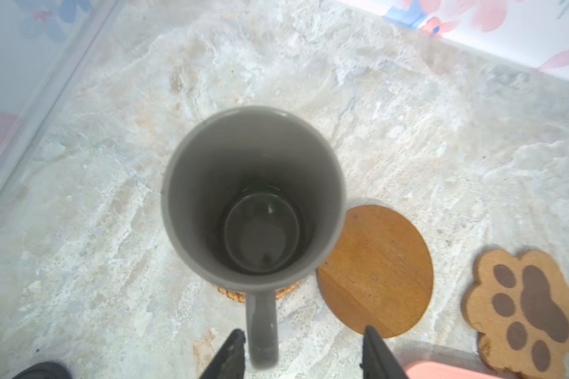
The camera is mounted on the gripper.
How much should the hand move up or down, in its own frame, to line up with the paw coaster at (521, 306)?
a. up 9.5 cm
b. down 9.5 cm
b

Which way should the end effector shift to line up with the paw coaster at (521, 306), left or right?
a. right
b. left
a

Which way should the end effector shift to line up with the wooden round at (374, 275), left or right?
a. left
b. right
b

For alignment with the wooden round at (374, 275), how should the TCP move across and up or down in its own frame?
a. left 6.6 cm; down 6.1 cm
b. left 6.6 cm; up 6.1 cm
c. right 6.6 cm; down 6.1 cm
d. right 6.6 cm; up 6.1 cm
c

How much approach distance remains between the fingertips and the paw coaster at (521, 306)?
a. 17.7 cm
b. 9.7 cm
b

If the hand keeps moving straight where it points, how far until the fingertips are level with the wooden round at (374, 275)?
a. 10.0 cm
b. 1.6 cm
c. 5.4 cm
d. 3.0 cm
a

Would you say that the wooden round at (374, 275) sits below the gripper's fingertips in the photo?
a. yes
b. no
b

